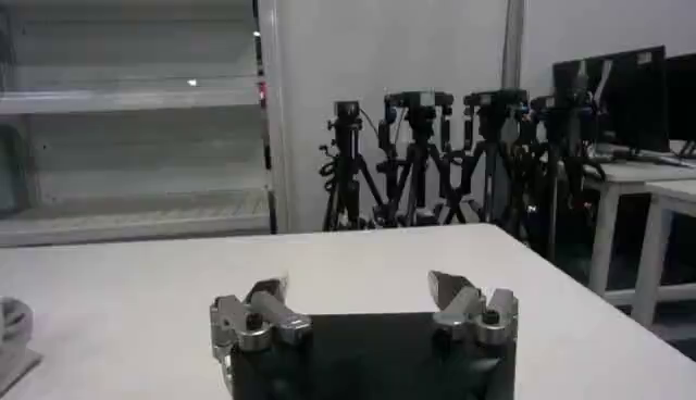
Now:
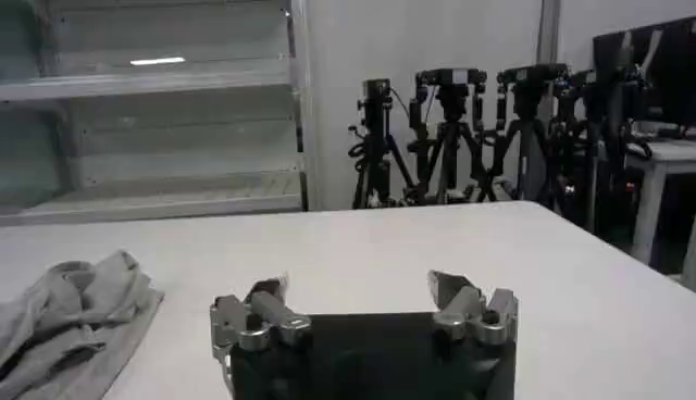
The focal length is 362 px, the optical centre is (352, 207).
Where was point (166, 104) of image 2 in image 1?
[134, 121]
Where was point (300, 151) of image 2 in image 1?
[268, 170]
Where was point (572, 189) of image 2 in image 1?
[534, 209]
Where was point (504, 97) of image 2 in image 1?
[470, 119]
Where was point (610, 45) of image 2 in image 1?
[569, 72]
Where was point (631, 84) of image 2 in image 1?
[585, 110]
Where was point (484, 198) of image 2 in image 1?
[452, 217]
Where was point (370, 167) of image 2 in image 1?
[339, 187]
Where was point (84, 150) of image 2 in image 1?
[43, 166]
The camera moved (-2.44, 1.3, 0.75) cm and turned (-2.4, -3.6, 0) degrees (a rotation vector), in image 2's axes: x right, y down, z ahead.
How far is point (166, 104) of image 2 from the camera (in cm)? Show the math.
Same point in image 1: (134, 121)
Lens distortion: small
Without the rotation = (134, 121) rotated by (2.4, 3.6, 0) degrees = (162, 108)
Shift in x = 162 − 166 = -4 px, too small to triangulate
Depth ≈ 136.5 cm
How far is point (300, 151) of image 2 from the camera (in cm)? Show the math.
Same point in image 1: (268, 170)
Lens distortion: small
Without the rotation = (268, 170) rotated by (2.4, 3.6, 0) degrees = (291, 155)
Shift in x = 291 − 300 = -9 px, too small to triangulate
Depth ≈ 95.6 cm
